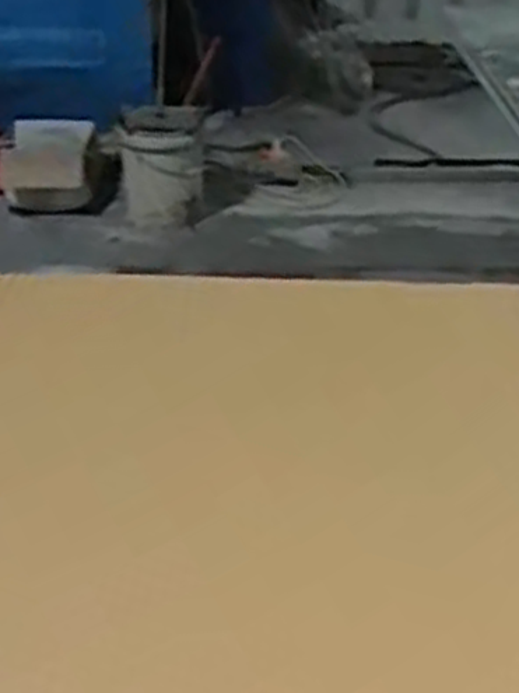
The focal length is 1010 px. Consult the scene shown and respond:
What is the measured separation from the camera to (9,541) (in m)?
0.725

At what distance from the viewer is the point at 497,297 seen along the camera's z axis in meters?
1.137

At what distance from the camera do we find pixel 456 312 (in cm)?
114.0

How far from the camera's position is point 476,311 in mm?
1143

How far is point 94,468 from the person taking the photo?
761mm
